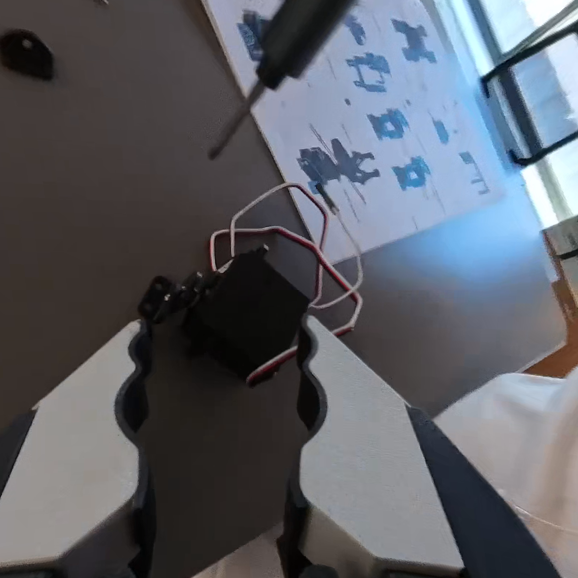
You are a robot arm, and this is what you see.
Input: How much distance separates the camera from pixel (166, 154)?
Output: 0.189 m
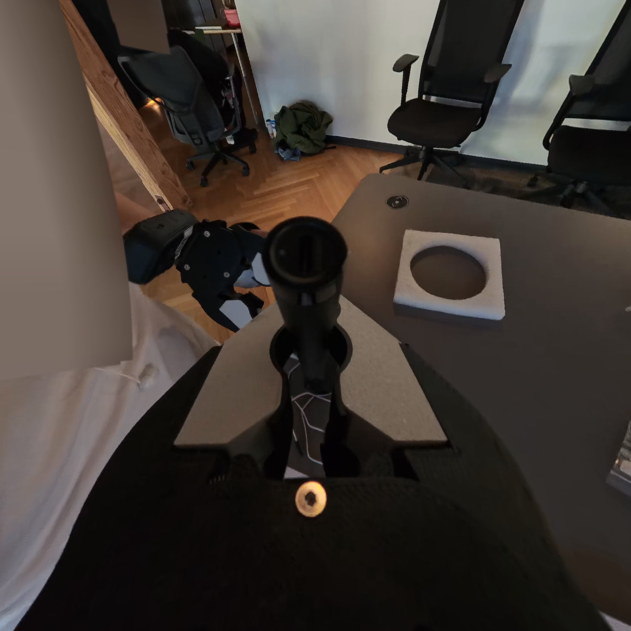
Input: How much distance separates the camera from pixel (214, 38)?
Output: 3.442 m
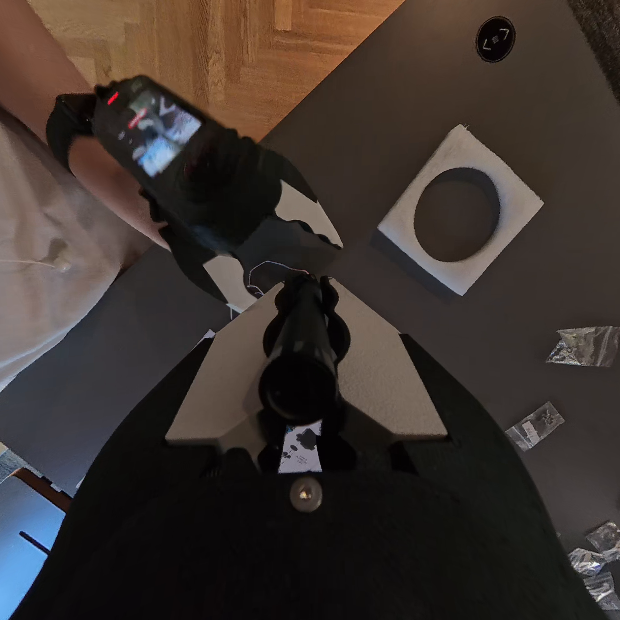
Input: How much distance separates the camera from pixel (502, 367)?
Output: 0.319 m
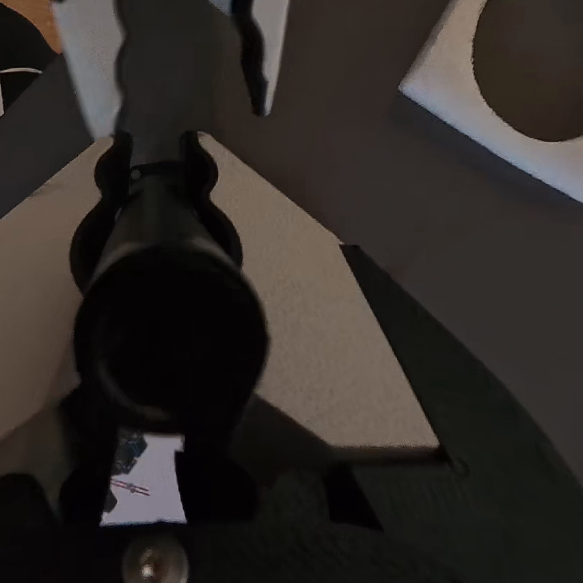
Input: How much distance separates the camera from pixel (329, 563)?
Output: 0.058 m
